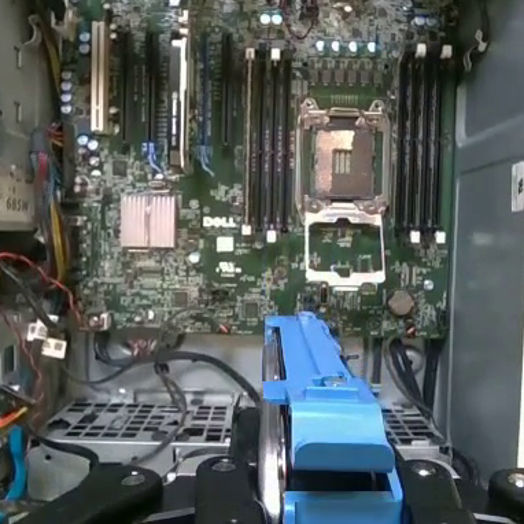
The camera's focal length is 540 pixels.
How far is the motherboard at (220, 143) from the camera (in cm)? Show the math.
True size: about 31.5 cm
Opposite edges: (68, 140), (452, 148)
Size in pixels = sqrt((452 - 68)^2 + (148 - 140)^2) = 384 px
Distance from the camera = focal length * true size / size in pixels = 540 * 31.5 / 384 = 44.3 cm
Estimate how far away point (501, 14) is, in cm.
36.1
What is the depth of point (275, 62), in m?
0.430
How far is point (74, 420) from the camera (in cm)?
41.5
